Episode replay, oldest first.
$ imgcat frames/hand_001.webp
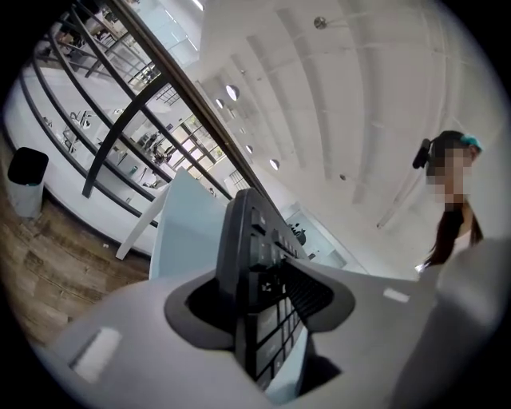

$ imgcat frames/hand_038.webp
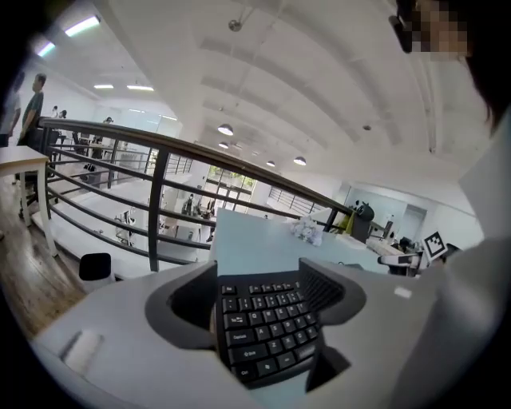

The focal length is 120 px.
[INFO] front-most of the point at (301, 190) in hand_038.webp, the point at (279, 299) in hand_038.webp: point at (279, 299) in hand_038.webp
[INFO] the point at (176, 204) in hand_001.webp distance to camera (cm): 29.5
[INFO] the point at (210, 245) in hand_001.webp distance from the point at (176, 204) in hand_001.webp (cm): 14.7
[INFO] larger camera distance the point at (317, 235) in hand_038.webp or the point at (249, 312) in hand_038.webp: point at (317, 235) in hand_038.webp
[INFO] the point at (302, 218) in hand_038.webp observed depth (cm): 56.8
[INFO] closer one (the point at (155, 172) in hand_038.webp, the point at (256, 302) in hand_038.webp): point at (256, 302) in hand_038.webp
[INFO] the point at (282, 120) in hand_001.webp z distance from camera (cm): 374.2
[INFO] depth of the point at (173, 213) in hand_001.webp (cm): 26.1
